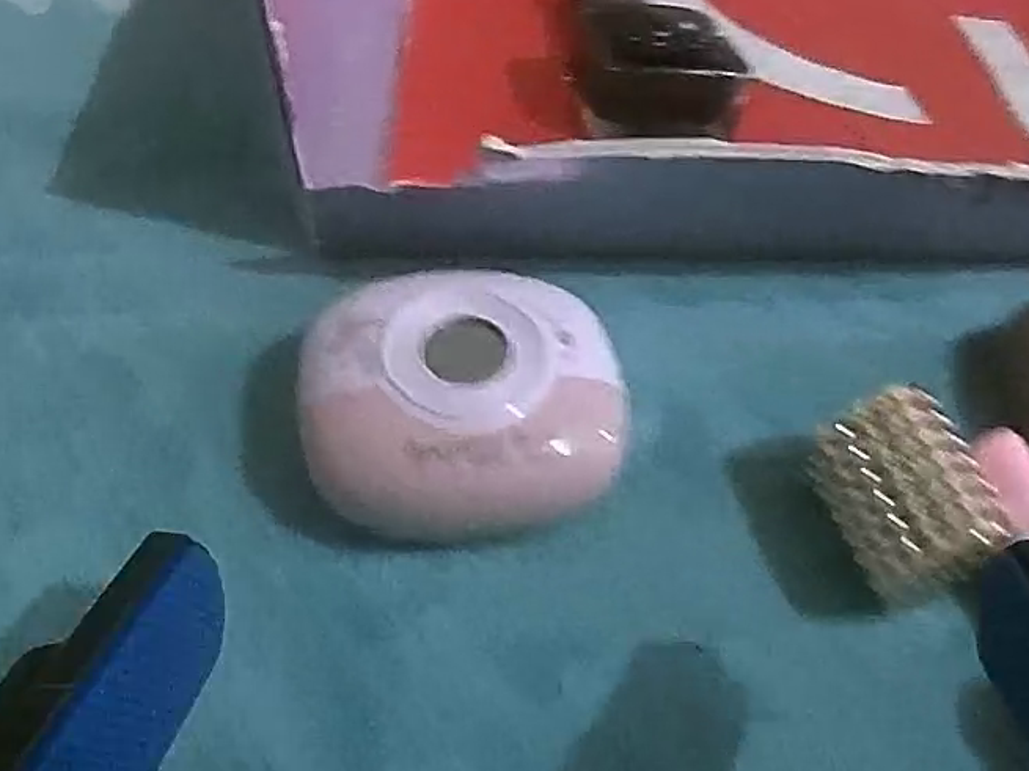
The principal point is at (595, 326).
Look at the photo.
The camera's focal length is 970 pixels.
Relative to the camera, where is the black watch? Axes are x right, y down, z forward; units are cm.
(1.3, -5.0, 20.6)
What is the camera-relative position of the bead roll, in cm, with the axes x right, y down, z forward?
(4.9, 3.6, 14.1)
